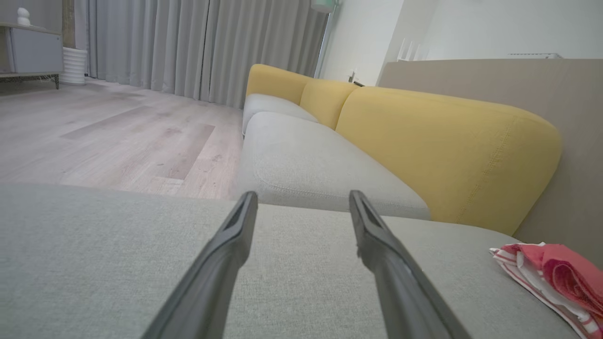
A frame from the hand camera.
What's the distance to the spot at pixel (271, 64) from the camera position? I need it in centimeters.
328.6
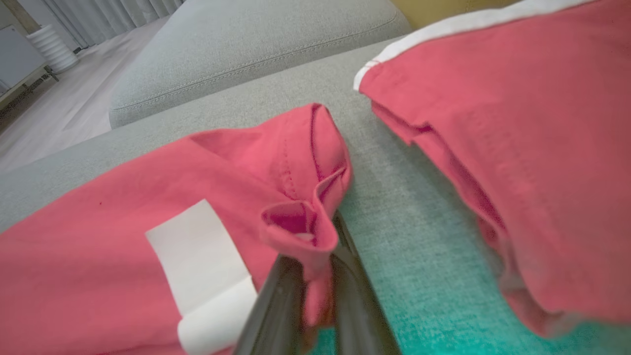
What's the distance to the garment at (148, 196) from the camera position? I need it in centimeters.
12.3
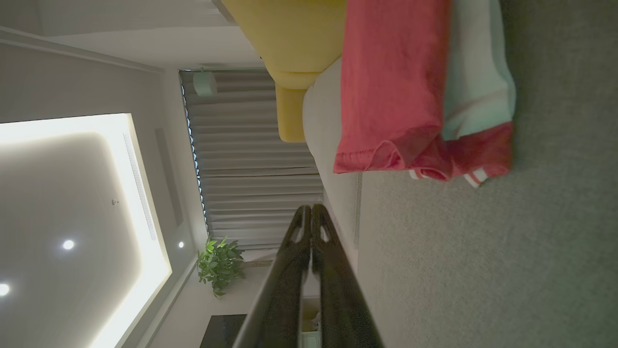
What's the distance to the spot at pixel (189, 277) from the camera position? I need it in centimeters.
370.9
